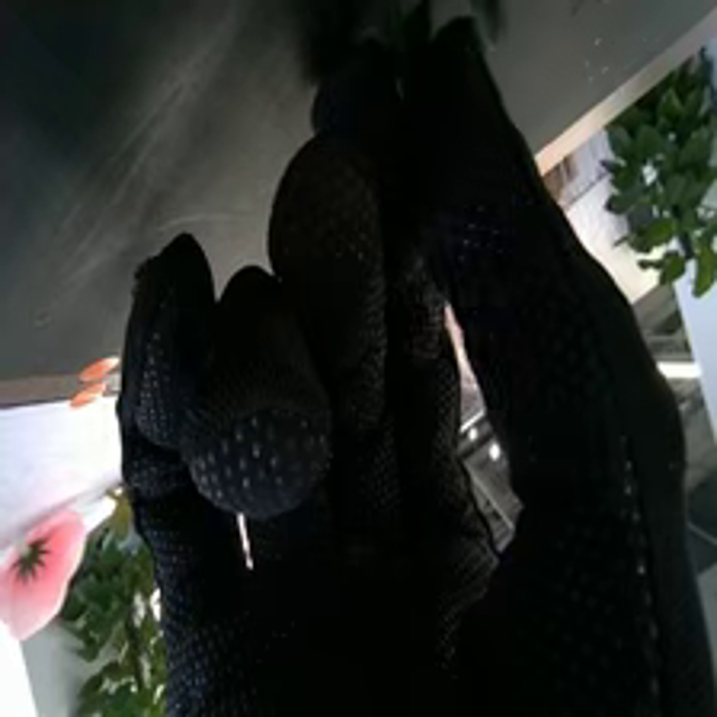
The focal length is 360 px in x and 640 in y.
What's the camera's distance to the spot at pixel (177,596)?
9.1 centimetres
